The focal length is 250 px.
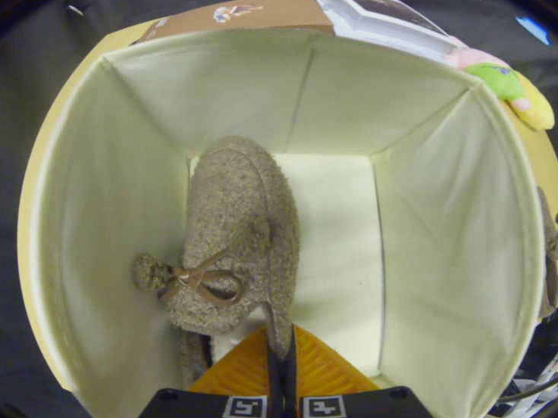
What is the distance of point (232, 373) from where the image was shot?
8.0cm

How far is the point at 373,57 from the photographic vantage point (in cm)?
9.5

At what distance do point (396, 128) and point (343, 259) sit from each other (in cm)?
14.6

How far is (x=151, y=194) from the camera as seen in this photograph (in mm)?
151

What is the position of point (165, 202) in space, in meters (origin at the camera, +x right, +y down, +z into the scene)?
(-0.085, -0.007, 0.174)

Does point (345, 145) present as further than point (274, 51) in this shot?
Yes

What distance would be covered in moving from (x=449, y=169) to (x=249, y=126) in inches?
5.84

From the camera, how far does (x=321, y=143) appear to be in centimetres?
21.5

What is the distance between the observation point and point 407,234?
190mm

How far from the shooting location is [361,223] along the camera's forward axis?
0.237 m

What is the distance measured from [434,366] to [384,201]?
180mm

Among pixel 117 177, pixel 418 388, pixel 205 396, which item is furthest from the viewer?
pixel 418 388

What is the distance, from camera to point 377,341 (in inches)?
8.35

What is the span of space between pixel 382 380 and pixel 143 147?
12.96 inches

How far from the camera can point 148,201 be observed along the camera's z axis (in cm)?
14.8

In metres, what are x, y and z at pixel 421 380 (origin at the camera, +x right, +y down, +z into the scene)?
(0.125, 0.166, 0.137)

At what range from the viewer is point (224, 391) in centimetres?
6.6

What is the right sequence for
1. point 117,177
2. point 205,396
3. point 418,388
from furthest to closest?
1. point 418,388
2. point 117,177
3. point 205,396

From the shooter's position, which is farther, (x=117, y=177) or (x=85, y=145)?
(x=117, y=177)

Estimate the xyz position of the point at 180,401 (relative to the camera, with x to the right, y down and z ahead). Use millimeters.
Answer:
(-33, 70, 51)

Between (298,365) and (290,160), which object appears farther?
(290,160)

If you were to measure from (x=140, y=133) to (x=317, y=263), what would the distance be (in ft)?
0.639

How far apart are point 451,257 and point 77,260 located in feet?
0.694
